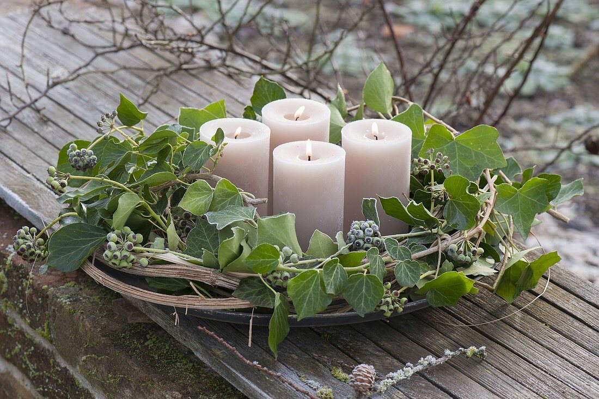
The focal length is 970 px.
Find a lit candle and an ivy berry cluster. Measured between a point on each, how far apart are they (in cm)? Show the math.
Lit candle: pixel (294, 125), depth: about 101.7 cm
Ivy berry cluster: pixel (123, 248), depth: about 90.5 cm
Gap in the image plane: about 20.2 cm
Depth gap = 101.7 - 90.5 = 11.2 cm
Distance = sqrt(gap in the image plane^2 + depth gap^2) = sqrt(20.2^2 + 11.2^2) = 23.1 cm
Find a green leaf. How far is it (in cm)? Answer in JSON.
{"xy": [466, 149], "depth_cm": 99.5}
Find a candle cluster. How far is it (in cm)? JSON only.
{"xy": [315, 165], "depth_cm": 94.4}
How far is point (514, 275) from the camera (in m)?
0.97
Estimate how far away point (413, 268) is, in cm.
89.8
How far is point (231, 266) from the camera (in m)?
0.89
